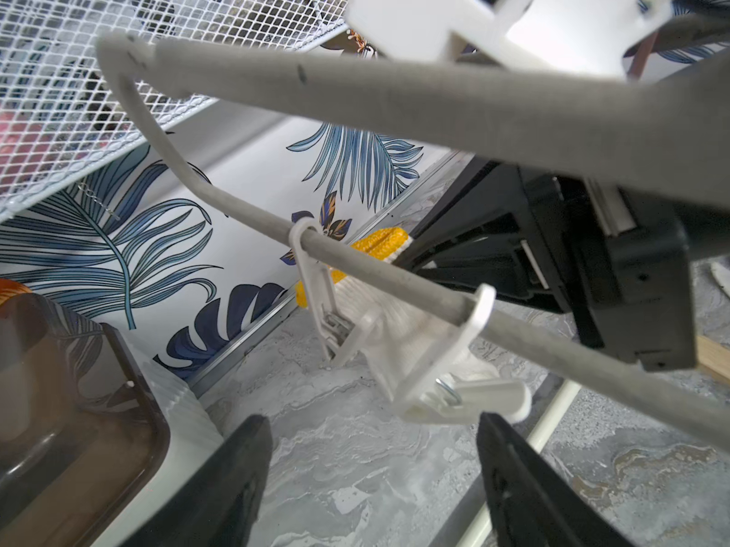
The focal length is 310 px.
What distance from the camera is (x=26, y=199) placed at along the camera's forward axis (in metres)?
0.148

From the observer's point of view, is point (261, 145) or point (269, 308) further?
point (269, 308)

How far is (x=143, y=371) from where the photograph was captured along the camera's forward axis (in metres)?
0.314

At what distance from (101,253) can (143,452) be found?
0.193 meters

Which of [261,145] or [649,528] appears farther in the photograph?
[261,145]

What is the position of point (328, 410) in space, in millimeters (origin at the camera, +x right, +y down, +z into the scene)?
(-42, 149, 367)

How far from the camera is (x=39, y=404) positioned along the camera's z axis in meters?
0.196

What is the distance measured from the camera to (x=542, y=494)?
0.063 m

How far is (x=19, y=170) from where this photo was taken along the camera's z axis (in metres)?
0.140

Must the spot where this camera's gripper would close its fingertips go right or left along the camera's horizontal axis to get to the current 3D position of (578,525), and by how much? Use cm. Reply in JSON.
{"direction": "right", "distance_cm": 3.5}

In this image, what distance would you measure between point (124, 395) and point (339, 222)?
1.121ft

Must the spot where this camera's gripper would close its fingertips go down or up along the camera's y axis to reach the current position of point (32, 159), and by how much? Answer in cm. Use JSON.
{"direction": "up", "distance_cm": 9.4}

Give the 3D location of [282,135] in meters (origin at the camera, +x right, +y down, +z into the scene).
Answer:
(-0.101, -0.160, 0.373)

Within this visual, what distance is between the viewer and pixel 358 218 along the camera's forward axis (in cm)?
53.2

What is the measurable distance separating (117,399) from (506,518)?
0.271 m

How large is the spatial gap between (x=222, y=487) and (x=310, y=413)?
318 mm

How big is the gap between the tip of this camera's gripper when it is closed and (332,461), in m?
0.279

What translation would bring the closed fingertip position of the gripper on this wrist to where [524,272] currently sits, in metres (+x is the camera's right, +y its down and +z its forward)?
(0.078, -0.047, 0.056)

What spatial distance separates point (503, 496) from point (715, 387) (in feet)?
1.230

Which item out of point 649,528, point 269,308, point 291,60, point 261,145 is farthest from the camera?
point 269,308

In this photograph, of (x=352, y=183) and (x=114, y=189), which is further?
(x=352, y=183)

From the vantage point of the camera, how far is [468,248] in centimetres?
15.8

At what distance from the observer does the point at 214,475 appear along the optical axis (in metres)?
0.072

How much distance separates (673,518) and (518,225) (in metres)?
0.301

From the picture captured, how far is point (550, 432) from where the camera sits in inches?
11.96

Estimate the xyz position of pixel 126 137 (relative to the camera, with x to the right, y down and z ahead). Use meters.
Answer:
(-0.122, -0.066, 0.159)

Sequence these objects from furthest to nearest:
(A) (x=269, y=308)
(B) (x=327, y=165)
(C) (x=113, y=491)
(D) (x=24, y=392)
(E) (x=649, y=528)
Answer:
(A) (x=269, y=308) → (B) (x=327, y=165) → (E) (x=649, y=528) → (C) (x=113, y=491) → (D) (x=24, y=392)
